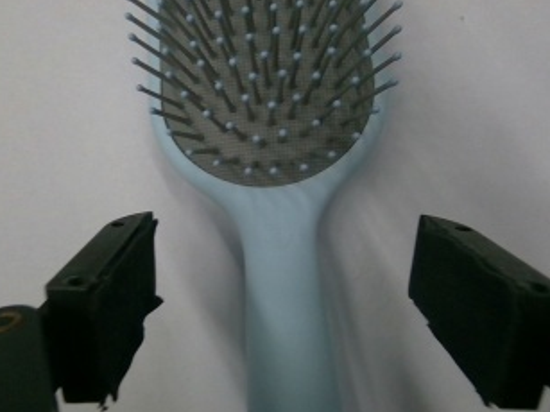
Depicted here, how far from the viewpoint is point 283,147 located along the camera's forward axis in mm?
121

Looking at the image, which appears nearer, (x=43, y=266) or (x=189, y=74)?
(x=189, y=74)

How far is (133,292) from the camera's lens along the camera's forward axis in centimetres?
7.7

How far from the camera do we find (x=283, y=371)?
0.102 m

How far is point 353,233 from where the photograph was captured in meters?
0.124

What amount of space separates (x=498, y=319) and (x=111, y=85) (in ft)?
0.432

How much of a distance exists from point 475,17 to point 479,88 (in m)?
0.025

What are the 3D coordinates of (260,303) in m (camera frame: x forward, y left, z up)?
(0.106, 0.004, -0.026)

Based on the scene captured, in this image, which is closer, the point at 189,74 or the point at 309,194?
the point at 189,74

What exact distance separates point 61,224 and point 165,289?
0.141ft

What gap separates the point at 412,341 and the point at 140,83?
0.122 m

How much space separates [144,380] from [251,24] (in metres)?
0.109

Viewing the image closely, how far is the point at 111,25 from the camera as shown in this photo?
0.137 m

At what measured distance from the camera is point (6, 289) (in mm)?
125

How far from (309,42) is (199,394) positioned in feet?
0.350

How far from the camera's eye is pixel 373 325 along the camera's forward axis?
12.0cm

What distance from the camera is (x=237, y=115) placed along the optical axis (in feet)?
0.352

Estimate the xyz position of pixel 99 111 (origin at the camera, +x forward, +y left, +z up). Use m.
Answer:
(0.133, 0.062, 0.033)

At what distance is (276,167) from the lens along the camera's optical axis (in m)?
0.120

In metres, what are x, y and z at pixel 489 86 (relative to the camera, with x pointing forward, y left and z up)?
(0.129, -0.068, 0.038)
